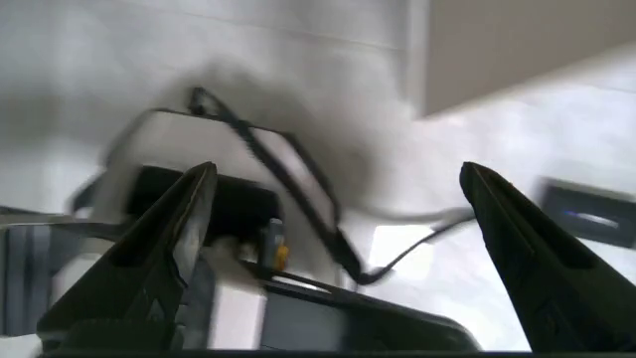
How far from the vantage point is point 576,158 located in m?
0.674

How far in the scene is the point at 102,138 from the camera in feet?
2.805

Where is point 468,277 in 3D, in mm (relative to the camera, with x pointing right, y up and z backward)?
(351, -230, -745)

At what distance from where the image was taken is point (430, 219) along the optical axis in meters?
0.742

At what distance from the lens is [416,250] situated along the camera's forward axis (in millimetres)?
757

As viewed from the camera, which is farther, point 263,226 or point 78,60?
point 78,60

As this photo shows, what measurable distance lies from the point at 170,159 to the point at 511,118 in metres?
0.680

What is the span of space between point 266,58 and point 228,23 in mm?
119

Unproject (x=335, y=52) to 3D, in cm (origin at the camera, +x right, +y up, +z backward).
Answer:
(4.2, 27.7, -71.1)

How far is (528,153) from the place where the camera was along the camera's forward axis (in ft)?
2.251

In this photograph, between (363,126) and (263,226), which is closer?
(263,226)

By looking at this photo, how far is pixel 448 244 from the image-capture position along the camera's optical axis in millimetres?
741

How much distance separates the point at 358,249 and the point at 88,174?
747 mm

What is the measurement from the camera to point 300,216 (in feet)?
1.827

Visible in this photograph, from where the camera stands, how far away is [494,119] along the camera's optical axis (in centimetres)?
68.7

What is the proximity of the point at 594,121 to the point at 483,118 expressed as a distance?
0.709 feet

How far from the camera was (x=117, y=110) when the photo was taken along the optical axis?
32.62 inches

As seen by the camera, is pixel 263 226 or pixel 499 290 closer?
pixel 263 226

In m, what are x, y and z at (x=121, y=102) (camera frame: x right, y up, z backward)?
(-0.495, 0.192, -0.822)

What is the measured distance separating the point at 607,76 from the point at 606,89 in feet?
0.089

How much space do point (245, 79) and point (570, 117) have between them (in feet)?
2.309
